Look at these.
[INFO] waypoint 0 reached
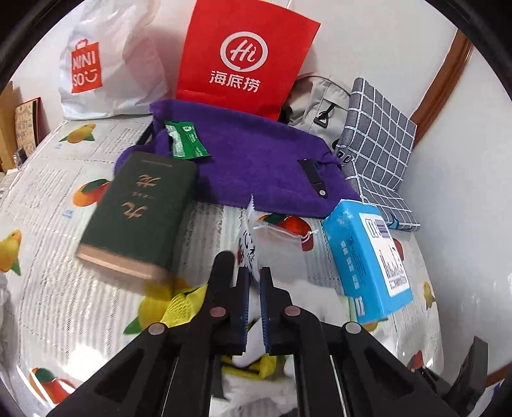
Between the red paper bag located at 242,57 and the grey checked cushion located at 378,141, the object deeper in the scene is the grey checked cushion.
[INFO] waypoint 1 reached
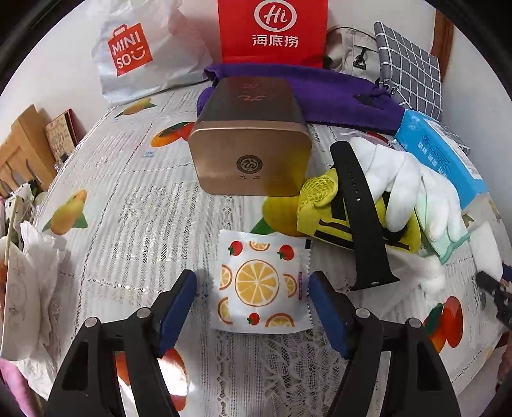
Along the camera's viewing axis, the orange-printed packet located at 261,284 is 11.8 cm out.
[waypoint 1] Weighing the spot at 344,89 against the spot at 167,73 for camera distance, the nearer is the spot at 167,73.
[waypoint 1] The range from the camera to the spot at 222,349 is 9.7 cm.
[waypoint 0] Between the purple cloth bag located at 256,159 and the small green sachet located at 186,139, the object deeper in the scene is the purple cloth bag.
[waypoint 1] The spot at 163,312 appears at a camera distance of 7.2 cm.
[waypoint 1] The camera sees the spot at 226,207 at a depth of 15.2 cm.
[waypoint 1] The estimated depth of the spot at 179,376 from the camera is 8.4 cm.
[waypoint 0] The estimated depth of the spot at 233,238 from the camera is 22.0 cm.
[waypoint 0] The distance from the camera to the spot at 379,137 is 34.5 cm.
